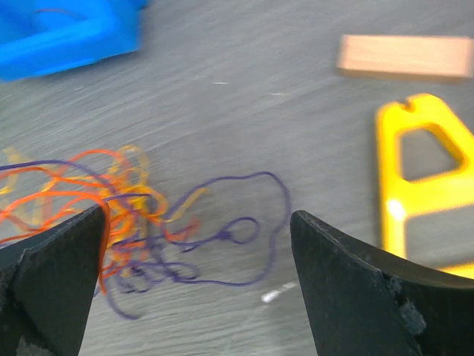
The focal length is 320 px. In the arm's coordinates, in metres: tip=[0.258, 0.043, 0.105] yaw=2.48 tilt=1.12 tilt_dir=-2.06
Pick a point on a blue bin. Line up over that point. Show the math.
Blue bin: at (90, 36)
Spot straight below the gripper: (245, 226)
Error right in the picture ≈ -0.104 m
Error up in the picture ≈ 0.145 m
Picture right, in the arm's axes = (cos(yaw), sin(yaw)) = (cos(2.48), sin(2.48)) = (-0.789, 0.614)
Picture up, in the arm's axes = (-sin(yaw), cos(yaw)) = (-0.614, -0.789)
Move = error right × picture right + error up × picture up = -0.104 × (-0.789, 0.614) + 0.145 × (-0.614, -0.789) = (-0.007, -0.178) m
Target = tip + move = (0.258, 0.043) + (-0.007, -0.178) = (0.251, -0.135) m
Length of the move = √((-0.007)² + (-0.178)²) = 0.178 m
Lined up before the move (within 0.02 m)? 0.178 ≥ 0.02, so no
